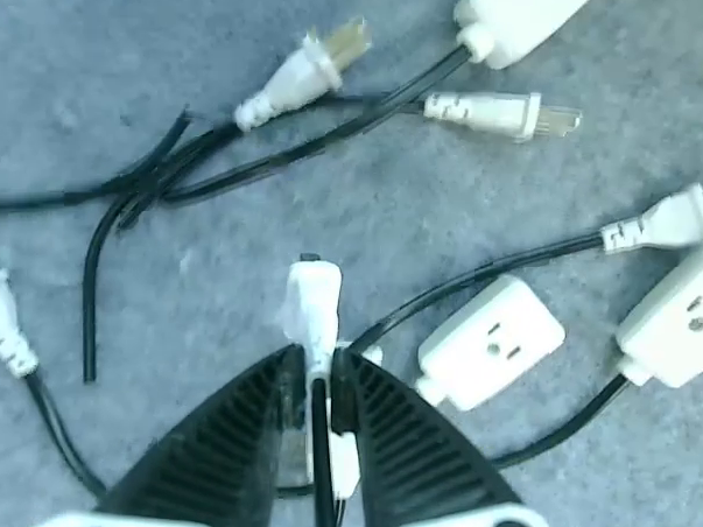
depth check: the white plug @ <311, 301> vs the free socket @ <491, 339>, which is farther The free socket.
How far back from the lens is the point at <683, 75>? About 0.206 metres.
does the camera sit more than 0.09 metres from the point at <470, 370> Yep.
